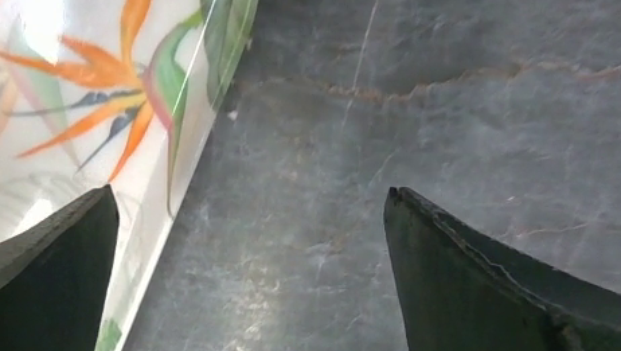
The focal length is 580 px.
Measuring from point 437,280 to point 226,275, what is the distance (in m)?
0.112

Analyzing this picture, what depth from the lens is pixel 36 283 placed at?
0.305ft

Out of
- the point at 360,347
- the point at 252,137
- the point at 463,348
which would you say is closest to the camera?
the point at 463,348

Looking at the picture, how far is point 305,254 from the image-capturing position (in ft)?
0.671

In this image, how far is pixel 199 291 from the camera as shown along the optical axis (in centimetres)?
21.4

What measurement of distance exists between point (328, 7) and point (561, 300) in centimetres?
10.4

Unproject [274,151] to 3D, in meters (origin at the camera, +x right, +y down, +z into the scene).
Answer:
(-0.012, -0.008, 0.183)

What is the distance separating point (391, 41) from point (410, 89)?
0.016m

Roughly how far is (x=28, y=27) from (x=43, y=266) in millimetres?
92

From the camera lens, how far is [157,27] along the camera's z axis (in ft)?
0.518

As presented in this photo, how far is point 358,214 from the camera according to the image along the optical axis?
196 millimetres

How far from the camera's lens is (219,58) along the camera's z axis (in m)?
0.166

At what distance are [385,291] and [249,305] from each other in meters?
0.050

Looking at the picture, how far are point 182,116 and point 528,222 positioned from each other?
0.116 m

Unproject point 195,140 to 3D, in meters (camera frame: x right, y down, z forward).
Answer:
(-0.036, -0.011, 0.177)

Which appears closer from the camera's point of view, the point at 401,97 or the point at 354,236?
the point at 401,97

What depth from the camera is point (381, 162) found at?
0.185 metres

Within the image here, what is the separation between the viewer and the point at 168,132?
17.4 centimetres

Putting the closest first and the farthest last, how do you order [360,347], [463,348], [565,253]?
[463,348] < [565,253] < [360,347]

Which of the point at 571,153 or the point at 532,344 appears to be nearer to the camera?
the point at 532,344

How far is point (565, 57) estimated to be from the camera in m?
0.167

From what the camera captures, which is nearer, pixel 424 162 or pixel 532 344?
pixel 532 344

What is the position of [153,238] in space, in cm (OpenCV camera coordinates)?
(-5.0, 2.0, 18.2)
